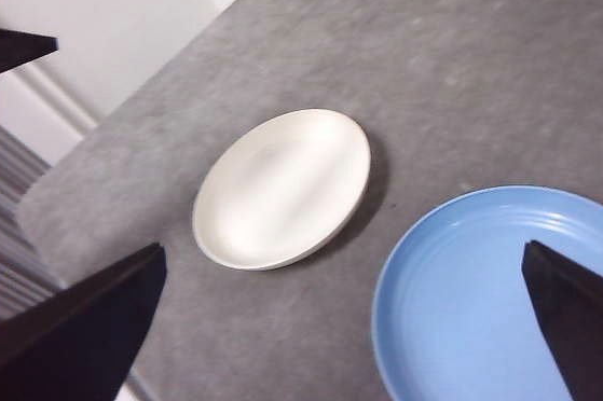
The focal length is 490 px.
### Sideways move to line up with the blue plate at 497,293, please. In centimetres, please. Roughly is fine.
From here, 11 centimetres right.

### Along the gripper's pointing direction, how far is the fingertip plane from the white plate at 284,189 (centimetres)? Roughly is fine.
I'd say 36 centimetres.

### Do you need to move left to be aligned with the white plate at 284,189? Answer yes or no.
Yes.

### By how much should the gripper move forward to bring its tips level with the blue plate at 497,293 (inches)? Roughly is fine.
Close to 7 inches.

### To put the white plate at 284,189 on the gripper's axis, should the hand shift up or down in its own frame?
Go down.

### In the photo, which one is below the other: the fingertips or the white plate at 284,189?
In the photo, the fingertips are below the white plate at 284,189.

